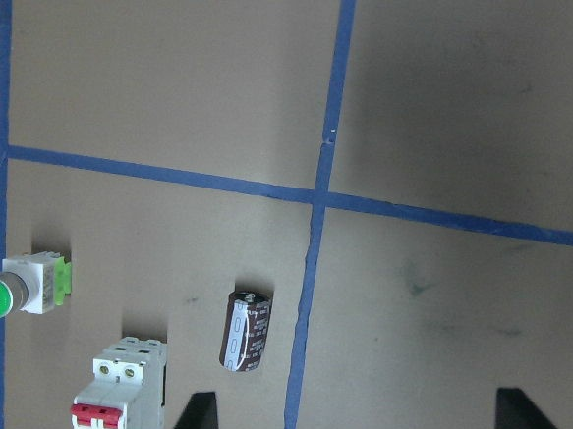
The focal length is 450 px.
[request] Lateral shift needed to align the end effector with the capacitor?
[reply] 2.4 inches left.
[request] How much does the wrist need to advance for the fingertips to be even with the capacitor?
[reply] 6.0 inches.
